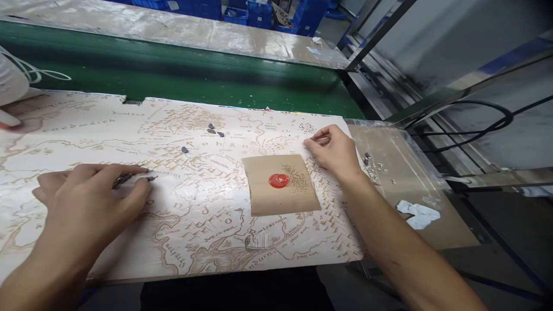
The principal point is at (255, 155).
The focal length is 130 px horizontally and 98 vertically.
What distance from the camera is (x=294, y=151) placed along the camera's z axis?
32.7 cm

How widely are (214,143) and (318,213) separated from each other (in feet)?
0.95

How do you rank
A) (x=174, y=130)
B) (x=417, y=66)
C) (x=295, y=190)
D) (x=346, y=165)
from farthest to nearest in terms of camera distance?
(x=417, y=66) > (x=174, y=130) > (x=295, y=190) > (x=346, y=165)

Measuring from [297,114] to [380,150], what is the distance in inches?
10.59

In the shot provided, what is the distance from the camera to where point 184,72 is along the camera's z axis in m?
0.42

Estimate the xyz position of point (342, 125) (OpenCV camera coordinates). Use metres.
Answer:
(0.257, -0.118, 0.400)

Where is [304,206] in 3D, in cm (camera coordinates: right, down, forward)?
(9.5, 13.1, 26.1)

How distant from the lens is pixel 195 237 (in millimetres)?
217

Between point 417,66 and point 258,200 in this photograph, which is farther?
point 417,66

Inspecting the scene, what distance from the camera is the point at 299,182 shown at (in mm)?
285

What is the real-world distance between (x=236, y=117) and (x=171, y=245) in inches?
13.94

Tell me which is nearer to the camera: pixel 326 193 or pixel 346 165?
pixel 346 165

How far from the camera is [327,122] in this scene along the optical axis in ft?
1.30

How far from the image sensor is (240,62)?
1.642 ft

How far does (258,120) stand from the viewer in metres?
0.36

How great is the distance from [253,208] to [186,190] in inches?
5.20

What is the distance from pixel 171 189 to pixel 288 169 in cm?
23.4

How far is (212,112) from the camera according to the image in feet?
1.14

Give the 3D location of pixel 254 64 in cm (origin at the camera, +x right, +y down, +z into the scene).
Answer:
(-0.4, -46.4, 51.5)

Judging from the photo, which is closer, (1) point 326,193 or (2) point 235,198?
(2) point 235,198

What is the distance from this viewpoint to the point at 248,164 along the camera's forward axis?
0.29m

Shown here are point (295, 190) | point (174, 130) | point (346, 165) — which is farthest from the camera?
point (174, 130)

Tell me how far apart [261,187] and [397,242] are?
8.54 inches
